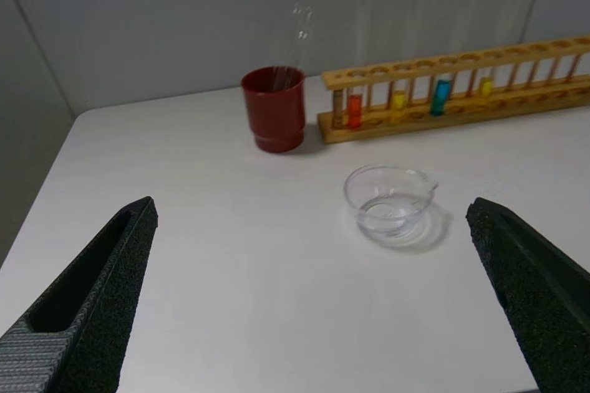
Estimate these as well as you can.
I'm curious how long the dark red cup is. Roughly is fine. 112 mm
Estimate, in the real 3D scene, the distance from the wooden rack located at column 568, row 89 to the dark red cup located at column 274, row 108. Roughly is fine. 412 mm
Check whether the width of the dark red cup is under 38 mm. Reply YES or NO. NO
